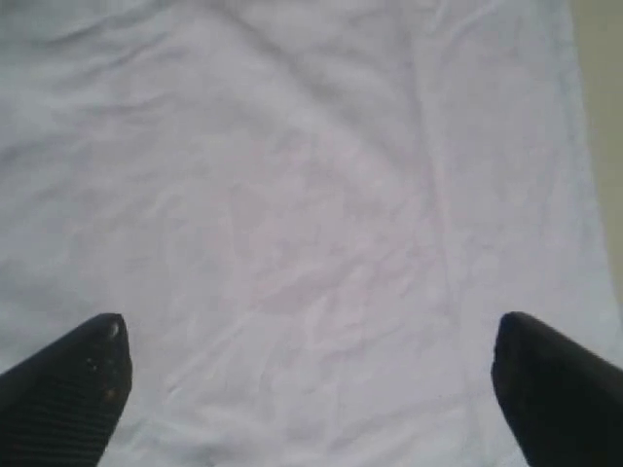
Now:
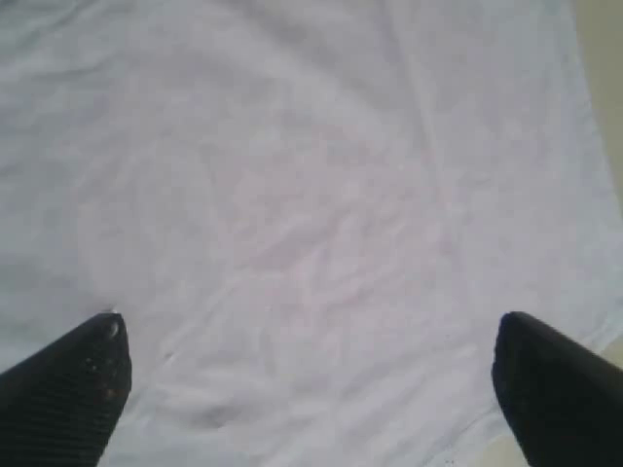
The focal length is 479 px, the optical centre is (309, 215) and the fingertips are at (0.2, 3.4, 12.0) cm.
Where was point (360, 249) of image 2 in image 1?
[366, 300]
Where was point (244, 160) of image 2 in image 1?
[266, 205]
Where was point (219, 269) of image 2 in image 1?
[230, 307]
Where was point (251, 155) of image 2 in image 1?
[273, 201]
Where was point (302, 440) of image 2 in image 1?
out of view
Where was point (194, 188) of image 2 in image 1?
[216, 227]
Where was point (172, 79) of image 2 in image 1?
[209, 123]
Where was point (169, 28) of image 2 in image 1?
[213, 76]
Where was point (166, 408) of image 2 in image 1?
[163, 441]
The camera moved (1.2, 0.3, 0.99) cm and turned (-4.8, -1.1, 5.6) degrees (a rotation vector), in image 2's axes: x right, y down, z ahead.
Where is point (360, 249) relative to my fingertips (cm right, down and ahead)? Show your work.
Same point in image 1: (366, 300)
Lens distortion: small
With the camera's turn undone = (366, 300) rotated by (4.8, 1.1, -5.6) degrees = (381, 253)
Disparity in x = 381 − 360 = 21 px
Pixels from centre = 381 − 309 = 72 px
Depth = (focal length × move right − pixels from centre × move ahead) ÷ disparity = (479 × 1.2 − 72 × 0.99) ÷ 21 = (574.8 − 71.28) ÷ 21 = 503.52 ÷ 21 = 24.0 cm
Right of the camera = (x − centre x) × depth ÷ focal length = (360 − 309) × 24.0 ÷ 479 = 2.6 cm
Down from the camera = (y − centre y) × depth ÷ focal length = (249 − 215) × 24.0 ÷ 479 = 1.7 cm
Offset = (right, down, depth) − fingertips = (2.6, 1.7, 24.0) − (0.2, 3.4, 12.0) = (2.4, -1.7, 12.0) cm
If I closed now, would that point be between the fingertips? no
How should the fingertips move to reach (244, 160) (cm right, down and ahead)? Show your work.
Same point in image 1: (266, 205)
Lens distortion: small
With the camera's turn undone = (266, 205) rotated by (4.8, 1.1, -5.6) degrees = (272, 169)
Disparity in x = 272 − 244 = 28 px
Pixels from centre = 272 − 309 = -37 px
Depth = (focal length × move right − pixels from centre × move ahead) ÷ disparity = (479 × 1.2 − (-37) × 0.99) ÷ 28 = (574.8 − (-36.63)) ÷ 28 = 611.43 ÷ 28 = 21.8 cm
Right of the camera = (x − centre x) × depth ÷ focal length = (244 − 309) × 21.8 ÷ 479 = -3.0 cm
Down from the camera = (y − centre y) × depth ÷ focal length = (160 − 215) × 21.8 ÷ 479 = -2.5 cm
Offset = (right, down, depth) − fingertips = (-3.0, -2.5, 21.8) − (0.2, 3.4, 12.0) = (-3.2, -5.9, 9.8) cm
If I closed now, would that point be between the fingertips? no
